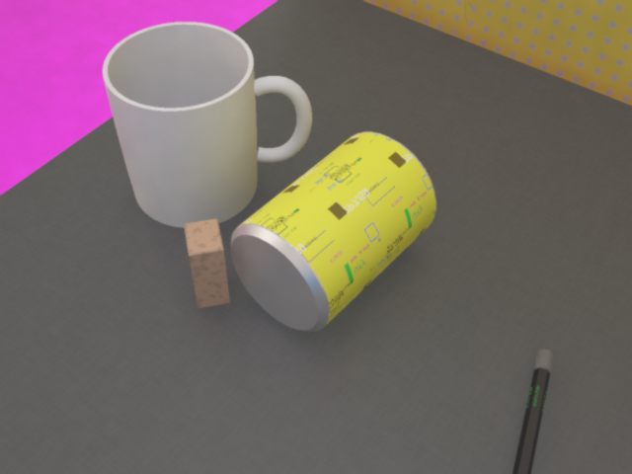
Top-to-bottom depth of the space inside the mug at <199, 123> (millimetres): 95
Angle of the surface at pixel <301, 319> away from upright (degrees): 0
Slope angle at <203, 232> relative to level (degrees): 0
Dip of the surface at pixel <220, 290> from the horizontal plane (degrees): 90
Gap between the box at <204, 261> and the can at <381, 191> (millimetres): 4
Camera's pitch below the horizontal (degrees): 48
